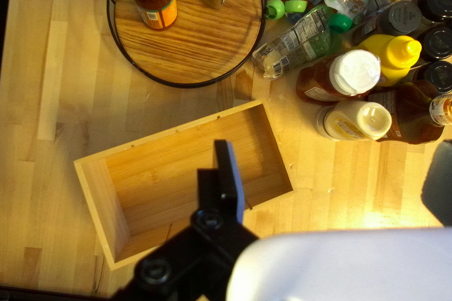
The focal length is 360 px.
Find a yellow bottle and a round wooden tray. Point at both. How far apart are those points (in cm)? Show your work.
Yellow bottle: pixel (397, 49), depth: about 43.1 cm
Round wooden tray: pixel (189, 55), depth: about 55.1 cm
Gap in the image plane: about 25.2 cm
Depth gap = 55.1 - 43.1 = 12.0 cm
Straight-line distance = sqrt(gap in the image plane^2 + depth gap^2) = sqrt(25.2^2 + 12.0^2) = 27.9 cm
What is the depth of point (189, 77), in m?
0.552
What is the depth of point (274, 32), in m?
0.565
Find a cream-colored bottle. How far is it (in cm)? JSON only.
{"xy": [356, 121], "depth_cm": 43.6}
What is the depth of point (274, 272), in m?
0.073
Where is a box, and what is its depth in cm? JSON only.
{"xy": [139, 175], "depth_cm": 56.2}
